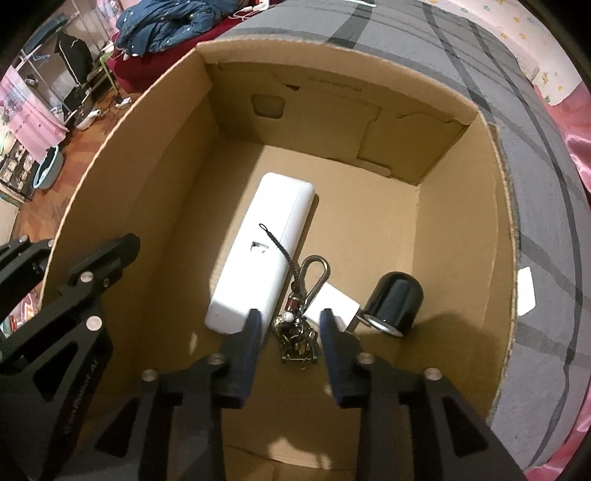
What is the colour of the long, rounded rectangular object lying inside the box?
The long, rounded rectangular object is white.
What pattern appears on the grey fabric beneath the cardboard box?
The grey fabric has a pattern of darker stripes.
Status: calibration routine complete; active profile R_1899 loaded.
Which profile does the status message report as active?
R_1899
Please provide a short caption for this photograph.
Robotic gripper above small items in a box
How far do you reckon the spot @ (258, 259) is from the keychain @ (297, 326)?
55 millimetres.
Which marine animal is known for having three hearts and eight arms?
The octopus
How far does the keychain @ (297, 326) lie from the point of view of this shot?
157 millimetres.
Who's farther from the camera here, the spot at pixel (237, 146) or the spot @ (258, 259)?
The spot at pixel (237, 146).
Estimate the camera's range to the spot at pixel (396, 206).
193 millimetres.
